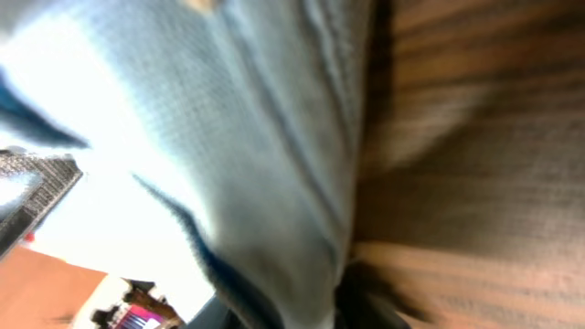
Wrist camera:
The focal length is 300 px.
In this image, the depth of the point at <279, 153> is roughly 3 inches.
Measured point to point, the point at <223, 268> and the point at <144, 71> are 2 inches apart.
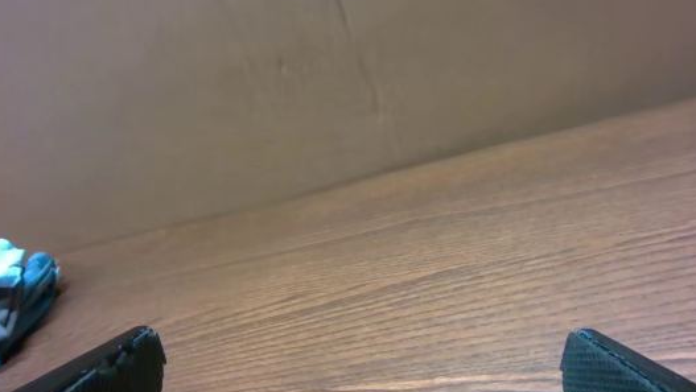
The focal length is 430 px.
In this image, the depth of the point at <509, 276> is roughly 14 inches.
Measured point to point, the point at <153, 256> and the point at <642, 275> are 25 inches apart.
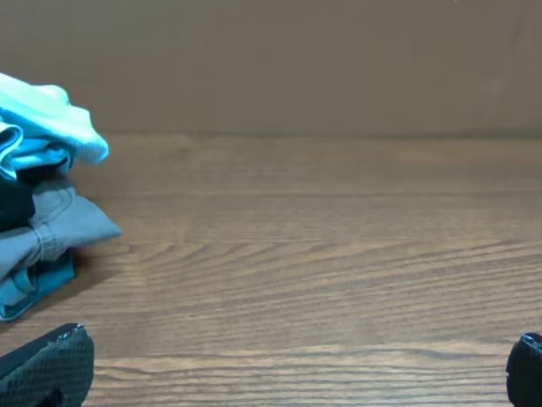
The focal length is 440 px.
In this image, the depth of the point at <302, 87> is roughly 23 inches.
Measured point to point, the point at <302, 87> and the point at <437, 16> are 7 inches apart.
